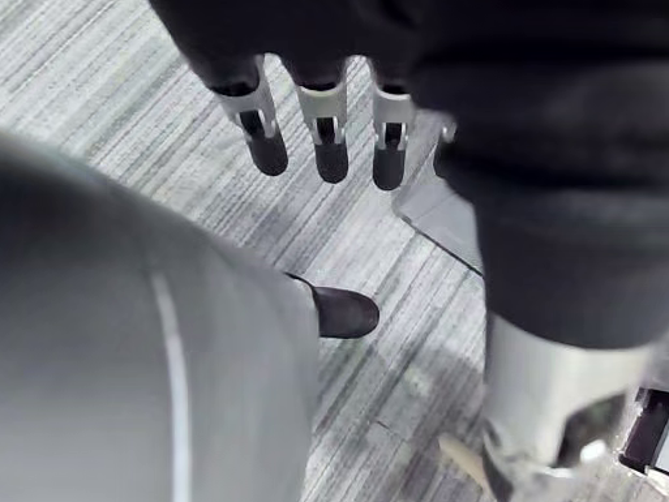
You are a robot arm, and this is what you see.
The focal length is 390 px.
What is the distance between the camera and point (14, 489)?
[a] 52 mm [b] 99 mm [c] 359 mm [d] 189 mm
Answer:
b
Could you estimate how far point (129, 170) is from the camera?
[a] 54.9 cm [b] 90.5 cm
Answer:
a
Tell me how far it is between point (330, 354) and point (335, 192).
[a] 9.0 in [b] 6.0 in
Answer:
a
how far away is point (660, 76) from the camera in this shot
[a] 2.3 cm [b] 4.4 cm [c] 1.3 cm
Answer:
b
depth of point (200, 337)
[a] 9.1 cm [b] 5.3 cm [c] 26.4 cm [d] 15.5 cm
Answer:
d
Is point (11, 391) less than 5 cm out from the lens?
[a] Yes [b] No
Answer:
b
